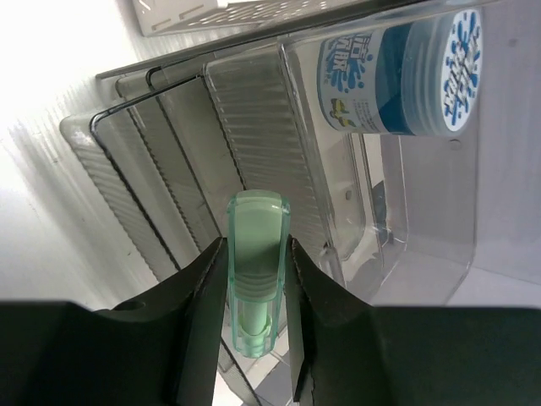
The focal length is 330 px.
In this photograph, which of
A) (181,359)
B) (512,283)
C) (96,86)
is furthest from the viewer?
(512,283)

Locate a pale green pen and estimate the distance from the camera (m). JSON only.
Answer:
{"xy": [258, 244], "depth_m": 0.136}

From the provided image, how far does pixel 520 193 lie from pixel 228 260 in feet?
1.364

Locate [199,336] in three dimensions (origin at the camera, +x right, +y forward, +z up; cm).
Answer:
(-1.9, 8.7, -3.4)

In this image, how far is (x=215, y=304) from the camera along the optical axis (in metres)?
0.110

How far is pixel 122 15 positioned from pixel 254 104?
146 mm

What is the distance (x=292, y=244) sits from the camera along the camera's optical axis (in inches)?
5.23

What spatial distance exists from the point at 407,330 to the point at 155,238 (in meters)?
0.129

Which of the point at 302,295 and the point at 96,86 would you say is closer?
the point at 302,295

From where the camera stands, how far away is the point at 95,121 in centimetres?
12.2

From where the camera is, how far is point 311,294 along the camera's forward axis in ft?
0.275

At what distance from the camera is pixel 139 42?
0.225m

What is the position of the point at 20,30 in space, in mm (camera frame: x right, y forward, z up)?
(-138, 181, 98)

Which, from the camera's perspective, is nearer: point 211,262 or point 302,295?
point 302,295

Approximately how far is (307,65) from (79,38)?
141mm

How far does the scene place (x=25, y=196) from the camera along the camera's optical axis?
196 millimetres

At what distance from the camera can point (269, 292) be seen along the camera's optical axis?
0.475 ft

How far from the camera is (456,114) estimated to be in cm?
17.2
